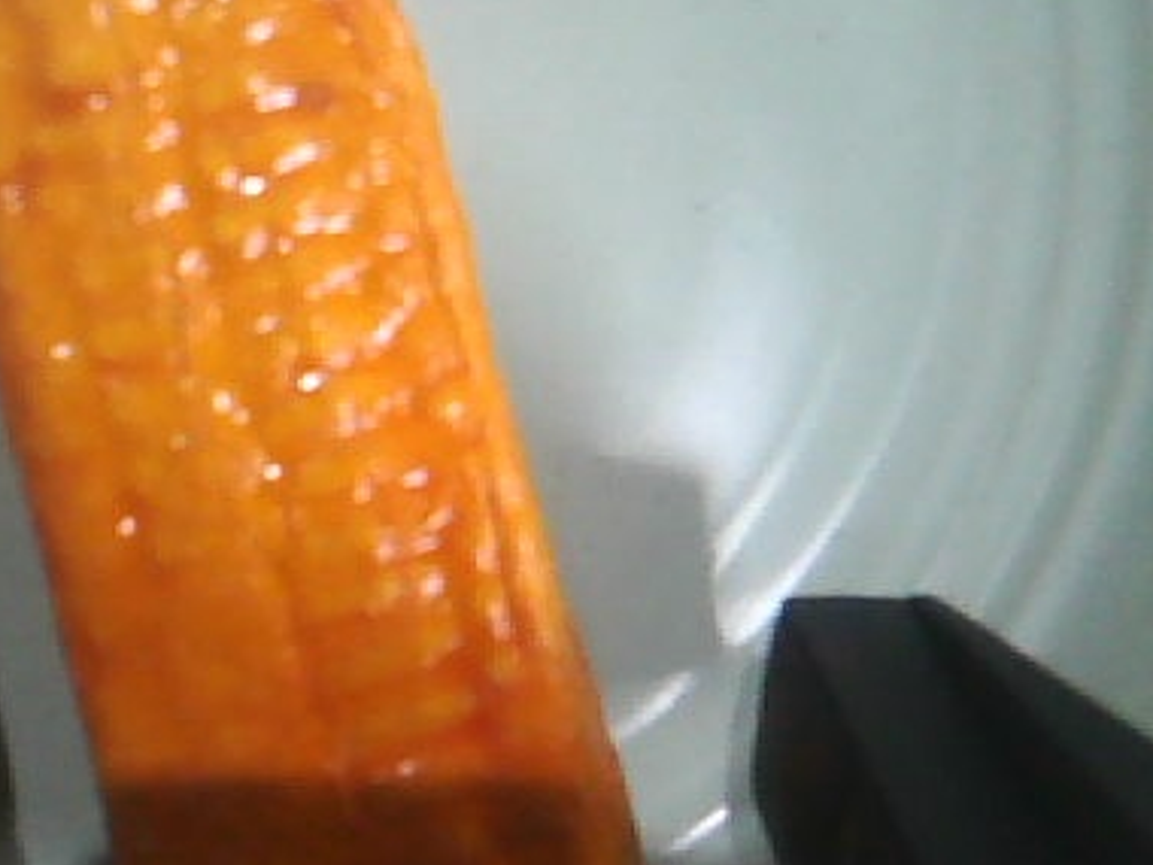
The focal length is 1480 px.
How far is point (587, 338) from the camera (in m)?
0.139
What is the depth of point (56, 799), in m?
0.133
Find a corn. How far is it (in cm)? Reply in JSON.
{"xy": [177, 107], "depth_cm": 9.5}
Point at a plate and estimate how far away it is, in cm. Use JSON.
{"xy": [872, 16], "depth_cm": 14.1}
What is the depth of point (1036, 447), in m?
0.140
